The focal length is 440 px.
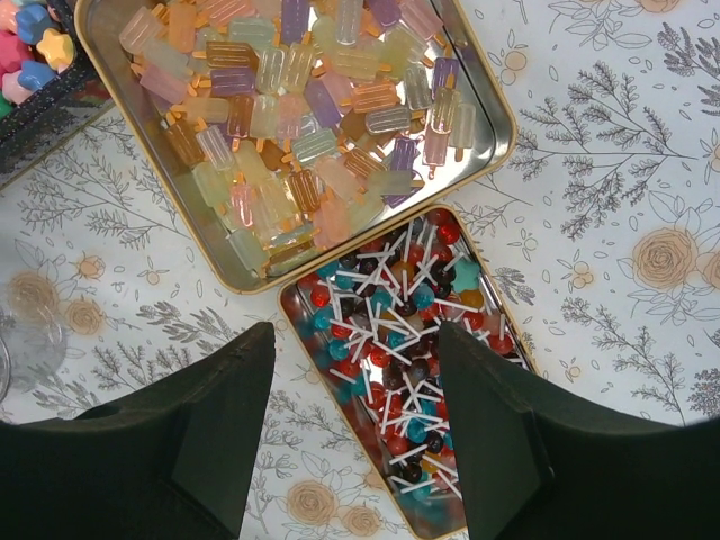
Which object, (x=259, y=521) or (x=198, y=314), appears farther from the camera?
(x=259, y=521)

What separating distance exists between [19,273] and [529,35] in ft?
1.26

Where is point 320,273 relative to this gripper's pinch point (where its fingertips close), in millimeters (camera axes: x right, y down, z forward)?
(-25, -20, 137)

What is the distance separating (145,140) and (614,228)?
0.29m

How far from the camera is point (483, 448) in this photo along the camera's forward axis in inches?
3.79

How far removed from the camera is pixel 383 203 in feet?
0.91

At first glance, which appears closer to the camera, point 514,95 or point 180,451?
point 180,451

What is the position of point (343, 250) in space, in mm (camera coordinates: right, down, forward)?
(-9, -14, 248)

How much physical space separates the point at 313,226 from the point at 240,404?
18.6 cm

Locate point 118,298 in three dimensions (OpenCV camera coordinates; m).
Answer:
(-0.175, 0.017, 0.318)

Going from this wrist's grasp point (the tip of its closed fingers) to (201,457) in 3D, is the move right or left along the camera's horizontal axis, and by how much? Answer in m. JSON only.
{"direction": "left", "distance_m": 0.028}

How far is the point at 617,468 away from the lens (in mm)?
48

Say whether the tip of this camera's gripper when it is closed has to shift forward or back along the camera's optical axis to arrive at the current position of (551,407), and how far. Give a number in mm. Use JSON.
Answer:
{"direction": "back", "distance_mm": 71}

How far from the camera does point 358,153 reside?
0.27m

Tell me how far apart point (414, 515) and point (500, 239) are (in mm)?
193

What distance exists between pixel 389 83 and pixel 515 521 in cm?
24.1

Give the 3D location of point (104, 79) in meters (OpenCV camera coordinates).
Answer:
(-0.136, -0.104, 0.233)

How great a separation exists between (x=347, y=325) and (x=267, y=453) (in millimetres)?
129

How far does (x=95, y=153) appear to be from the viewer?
0.981ft

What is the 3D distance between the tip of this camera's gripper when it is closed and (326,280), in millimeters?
139

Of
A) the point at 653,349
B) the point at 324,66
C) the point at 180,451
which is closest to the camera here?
the point at 180,451

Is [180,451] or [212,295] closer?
[180,451]

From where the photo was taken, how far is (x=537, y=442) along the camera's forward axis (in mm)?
67

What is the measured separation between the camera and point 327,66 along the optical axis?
26.3 centimetres

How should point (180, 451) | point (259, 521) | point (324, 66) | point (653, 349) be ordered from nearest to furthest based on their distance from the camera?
point (180, 451) → point (324, 66) → point (653, 349) → point (259, 521)

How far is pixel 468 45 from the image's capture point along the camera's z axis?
0.23 m

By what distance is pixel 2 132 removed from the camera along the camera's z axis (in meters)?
0.25
